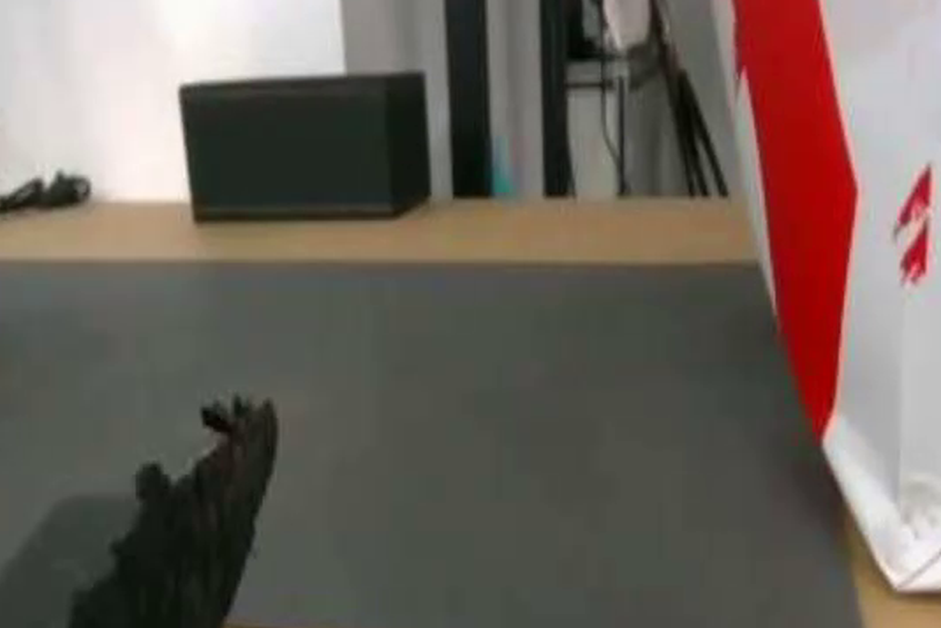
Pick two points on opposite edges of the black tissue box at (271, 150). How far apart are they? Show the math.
True size: about 22.2 cm
Edges: (188, 154), (427, 143)
Size in pixels = sqrt((427 - 188)^2 + (154 - 143)^2) = 239 px
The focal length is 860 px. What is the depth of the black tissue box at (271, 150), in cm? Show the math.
Distance from the camera = focal length * true size / size in pixels = 860 * 22.2 / 239 = 79.9 cm
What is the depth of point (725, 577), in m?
0.244
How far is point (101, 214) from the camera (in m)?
0.896
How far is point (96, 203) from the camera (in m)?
0.945
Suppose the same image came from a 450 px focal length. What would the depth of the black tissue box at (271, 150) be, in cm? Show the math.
Distance from the camera = focal length * true size / size in pixels = 450 * 22.2 / 239 = 41.8 cm
